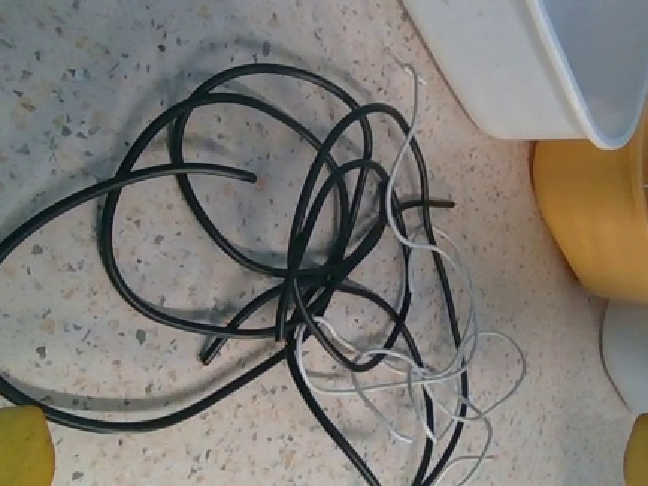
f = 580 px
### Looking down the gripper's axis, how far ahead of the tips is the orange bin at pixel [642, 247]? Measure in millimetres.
208 millimetres in the pointing direction.

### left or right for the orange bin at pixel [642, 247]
For the orange bin at pixel [642, 247], it's right.

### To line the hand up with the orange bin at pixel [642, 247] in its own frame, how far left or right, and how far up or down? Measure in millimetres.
Shift 164 millimetres right and 77 millimetres down.

